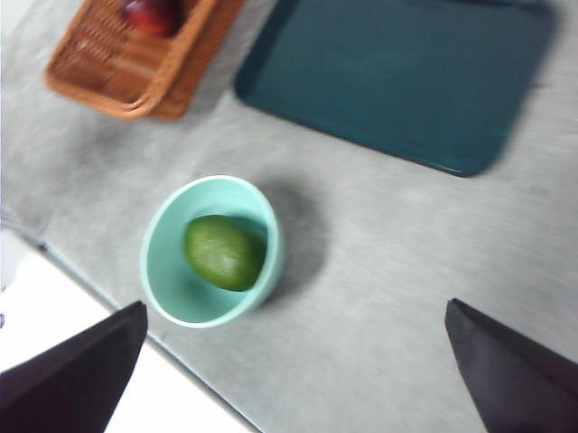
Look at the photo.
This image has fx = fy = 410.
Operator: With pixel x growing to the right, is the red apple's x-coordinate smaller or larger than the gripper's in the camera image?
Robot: smaller
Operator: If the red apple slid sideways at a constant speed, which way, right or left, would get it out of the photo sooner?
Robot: left
